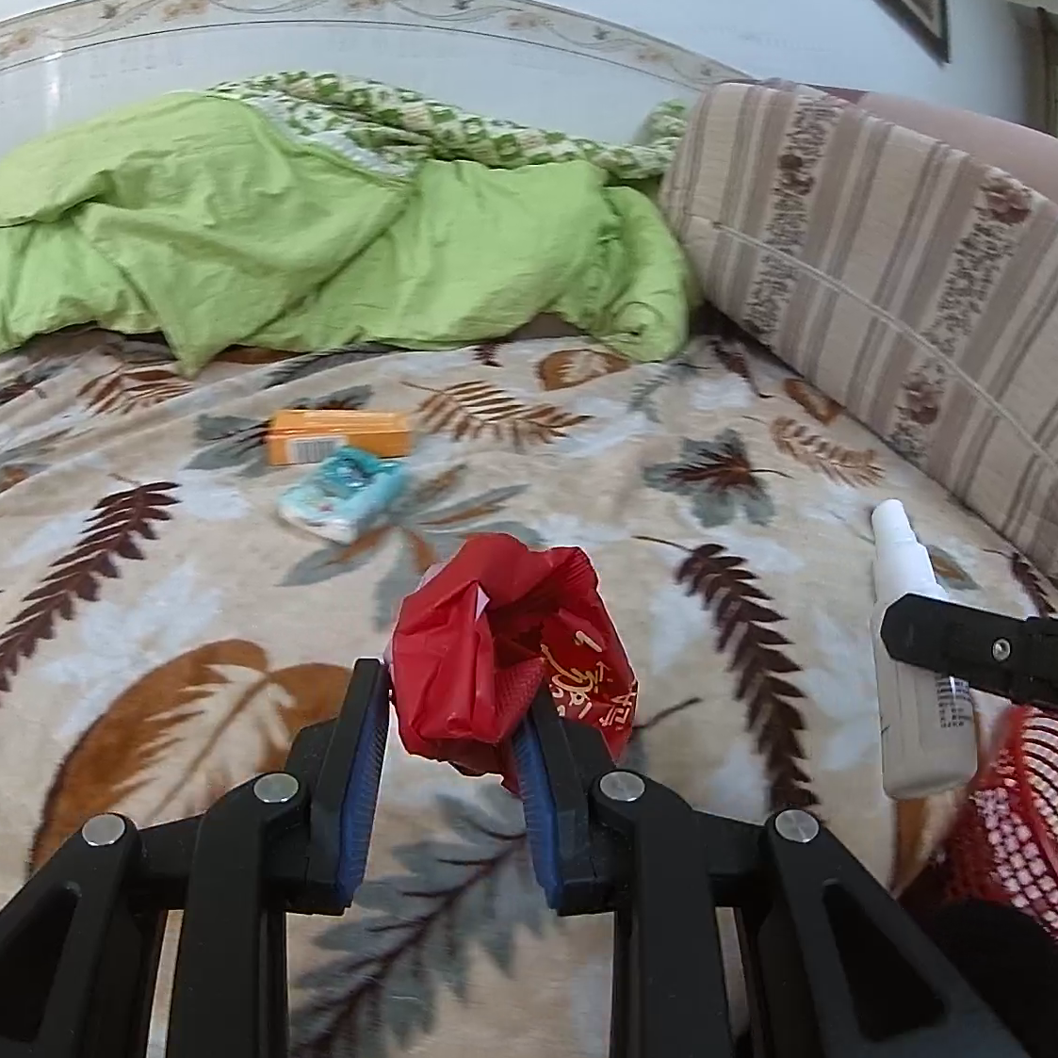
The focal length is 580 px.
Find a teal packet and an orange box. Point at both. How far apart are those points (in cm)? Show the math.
Teal packet: at (344, 493), depth: about 35.2 cm
Orange box: at (339, 436), depth: about 40.5 cm
Gap in the image plane: about 4.6 cm
Depth gap = 40.5 - 35.2 = 5.3 cm
Straight-line distance = sqrt(gap in the image plane^2 + depth gap^2) = sqrt(4.6^2 + 5.3^2) = 7.0 cm
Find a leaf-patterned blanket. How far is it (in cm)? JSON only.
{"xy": [75, 615], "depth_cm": 25.9}
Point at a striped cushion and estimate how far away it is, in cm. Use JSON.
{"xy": [923, 304], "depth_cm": 43.2}
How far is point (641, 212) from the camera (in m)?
0.723
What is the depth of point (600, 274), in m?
0.750
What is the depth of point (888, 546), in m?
0.149
